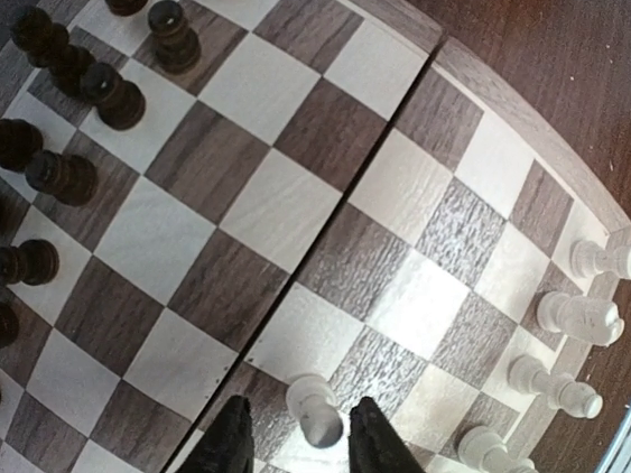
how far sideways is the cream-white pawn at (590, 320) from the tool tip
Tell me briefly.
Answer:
Approximately 10 centimetres to the right.
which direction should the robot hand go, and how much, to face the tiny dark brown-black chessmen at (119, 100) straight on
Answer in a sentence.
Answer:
Jog 5 centimetres to the left and 8 centimetres up.
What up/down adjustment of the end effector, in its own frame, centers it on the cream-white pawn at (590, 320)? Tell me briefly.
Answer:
Estimate: 1 centimetre up.
